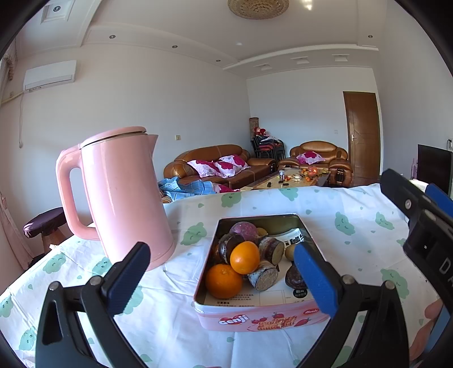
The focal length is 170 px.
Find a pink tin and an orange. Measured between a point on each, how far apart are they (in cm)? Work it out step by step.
Pink tin: pixel (255, 318), depth ~ 12.9 cm
Orange: pixel (244, 257), depth ~ 18.7 cm
Gap across the image ~ 4.5 cm
Depth gap = 18.7 - 12.9 = 5.8 cm
Straight-line distance = sqrt(gap across the image**2 + depth gap**2) = sqrt(4.5**2 + 5.8**2) = 7.3 cm
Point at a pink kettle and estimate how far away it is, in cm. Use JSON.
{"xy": [122, 195], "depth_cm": 22.7}
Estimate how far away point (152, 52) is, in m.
2.05
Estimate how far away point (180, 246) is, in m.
0.32
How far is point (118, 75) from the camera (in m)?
1.76
